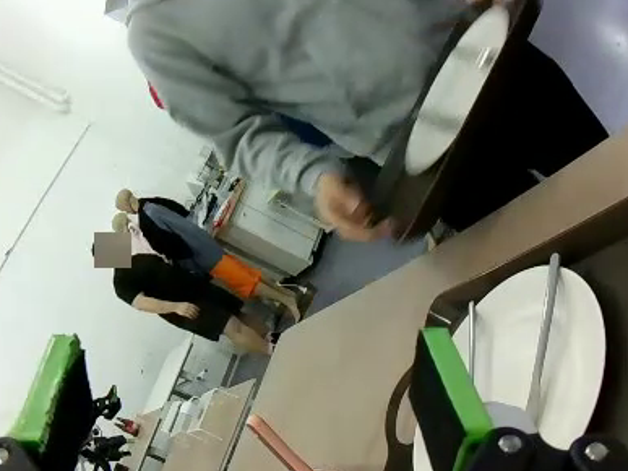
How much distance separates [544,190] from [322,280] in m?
3.913

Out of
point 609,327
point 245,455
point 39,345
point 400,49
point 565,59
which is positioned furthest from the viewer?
point 39,345

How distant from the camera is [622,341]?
16.63 inches

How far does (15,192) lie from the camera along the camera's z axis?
4.658 metres

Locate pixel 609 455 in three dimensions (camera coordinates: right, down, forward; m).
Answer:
(0.054, 0.041, 0.094)

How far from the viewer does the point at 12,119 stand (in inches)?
189.09

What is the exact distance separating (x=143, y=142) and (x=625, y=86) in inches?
179.42

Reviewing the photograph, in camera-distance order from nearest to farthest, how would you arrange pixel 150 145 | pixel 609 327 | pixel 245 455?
pixel 609 327 < pixel 245 455 < pixel 150 145

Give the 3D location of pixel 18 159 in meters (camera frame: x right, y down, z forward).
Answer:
(-2.618, -0.643, 4.755)

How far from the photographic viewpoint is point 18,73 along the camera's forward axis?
487.3 cm

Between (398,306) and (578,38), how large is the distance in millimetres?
1995

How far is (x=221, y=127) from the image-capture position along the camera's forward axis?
2.914ft

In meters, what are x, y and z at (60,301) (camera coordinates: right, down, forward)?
(-2.131, 0.587, 4.669)

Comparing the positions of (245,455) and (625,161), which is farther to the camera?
(245,455)

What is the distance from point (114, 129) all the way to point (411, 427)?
5299mm

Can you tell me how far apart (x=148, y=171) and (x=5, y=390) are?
2471 mm

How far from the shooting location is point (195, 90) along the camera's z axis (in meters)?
0.853

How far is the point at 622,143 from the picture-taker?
0.541 metres

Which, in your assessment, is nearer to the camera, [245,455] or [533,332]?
[533,332]

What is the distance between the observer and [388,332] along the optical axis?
2.827 feet

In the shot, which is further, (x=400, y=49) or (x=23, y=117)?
(x=23, y=117)

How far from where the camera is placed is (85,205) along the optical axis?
16.518ft

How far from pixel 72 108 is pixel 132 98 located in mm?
719
